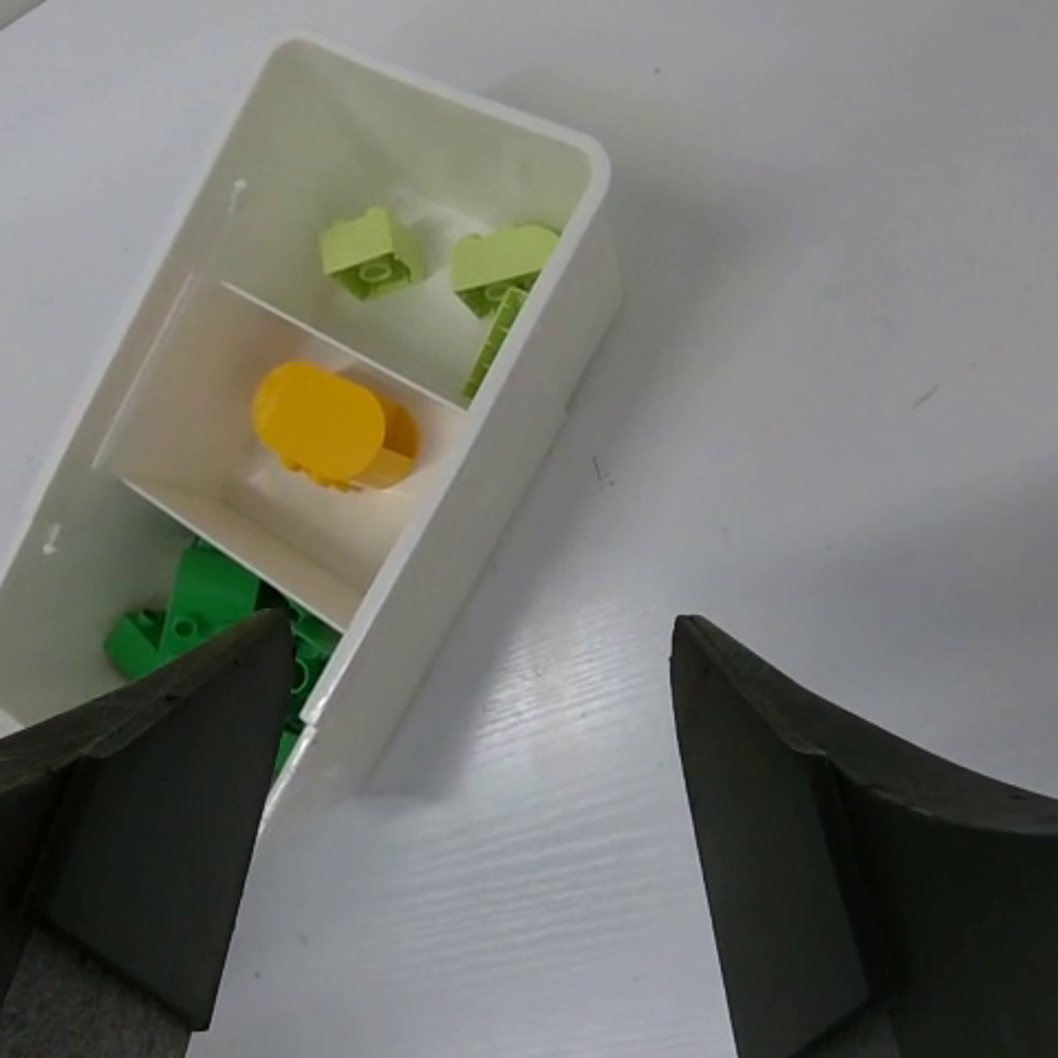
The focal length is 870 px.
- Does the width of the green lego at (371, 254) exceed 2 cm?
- yes
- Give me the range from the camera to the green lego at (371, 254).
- 34.4 cm
